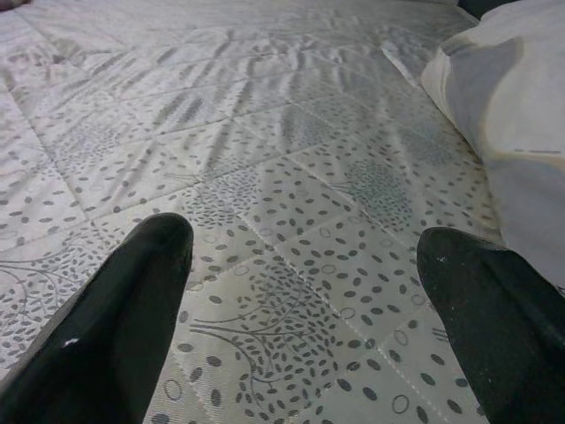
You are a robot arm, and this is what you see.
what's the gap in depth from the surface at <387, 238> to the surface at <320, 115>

16.8 centimeters

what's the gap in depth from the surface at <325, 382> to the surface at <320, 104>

29.5 centimeters

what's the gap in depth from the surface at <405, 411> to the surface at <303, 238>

9.4 centimeters

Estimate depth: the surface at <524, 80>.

36.5 centimeters

